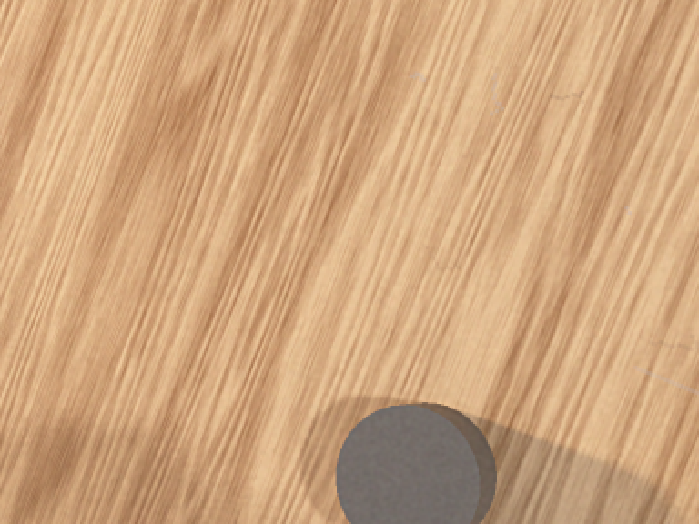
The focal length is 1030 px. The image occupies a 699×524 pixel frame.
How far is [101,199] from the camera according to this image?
0.710 ft

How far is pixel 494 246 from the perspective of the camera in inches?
7.36

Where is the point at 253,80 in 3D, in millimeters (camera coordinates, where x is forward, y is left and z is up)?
(207, 19, 37)

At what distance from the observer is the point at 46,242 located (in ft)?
0.722

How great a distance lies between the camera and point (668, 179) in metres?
0.178

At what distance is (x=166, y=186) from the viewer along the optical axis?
21.1 cm

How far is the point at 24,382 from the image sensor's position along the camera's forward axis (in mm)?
218

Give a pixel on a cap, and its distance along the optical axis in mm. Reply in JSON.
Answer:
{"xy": [417, 475], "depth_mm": 174}

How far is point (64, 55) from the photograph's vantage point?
22.3 cm

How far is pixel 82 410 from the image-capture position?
0.213 m
